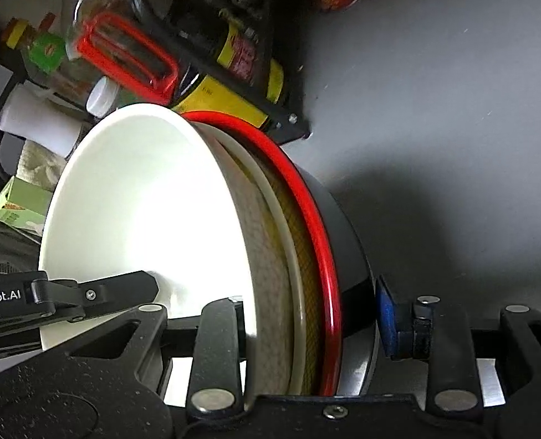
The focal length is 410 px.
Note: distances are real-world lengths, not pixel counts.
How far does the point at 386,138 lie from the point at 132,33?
0.213 metres

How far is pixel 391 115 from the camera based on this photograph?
12.00 inches

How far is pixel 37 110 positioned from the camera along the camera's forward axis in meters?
0.416

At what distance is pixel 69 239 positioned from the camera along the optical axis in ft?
0.597

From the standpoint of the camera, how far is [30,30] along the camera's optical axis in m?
0.345

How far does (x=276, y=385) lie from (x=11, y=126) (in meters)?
0.447

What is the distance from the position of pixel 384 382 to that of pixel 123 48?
304 mm

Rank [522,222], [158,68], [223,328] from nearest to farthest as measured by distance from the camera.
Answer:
1. [223,328]
2. [522,222]
3. [158,68]

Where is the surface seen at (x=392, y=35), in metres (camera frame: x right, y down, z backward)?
(0.104, -0.162, -0.328)

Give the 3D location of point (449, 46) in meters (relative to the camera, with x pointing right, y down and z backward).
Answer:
(0.139, -0.136, -0.284)

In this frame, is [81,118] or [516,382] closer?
[516,382]

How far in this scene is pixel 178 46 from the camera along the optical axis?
0.847 ft

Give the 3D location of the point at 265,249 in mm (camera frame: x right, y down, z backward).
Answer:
(-1, 8, -106)

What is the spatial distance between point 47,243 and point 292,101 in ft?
0.891

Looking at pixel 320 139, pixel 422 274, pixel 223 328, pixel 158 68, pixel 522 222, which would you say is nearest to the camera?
pixel 223 328

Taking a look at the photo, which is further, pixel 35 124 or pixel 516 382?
pixel 35 124

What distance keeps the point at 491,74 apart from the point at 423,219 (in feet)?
0.389

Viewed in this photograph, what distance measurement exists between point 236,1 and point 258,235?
0.338 m

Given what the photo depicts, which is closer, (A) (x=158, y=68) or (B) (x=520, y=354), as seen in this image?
(B) (x=520, y=354)

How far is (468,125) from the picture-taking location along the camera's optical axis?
258 millimetres

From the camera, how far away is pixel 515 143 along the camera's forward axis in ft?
0.758

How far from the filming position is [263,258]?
104mm

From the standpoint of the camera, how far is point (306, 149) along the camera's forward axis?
0.355m
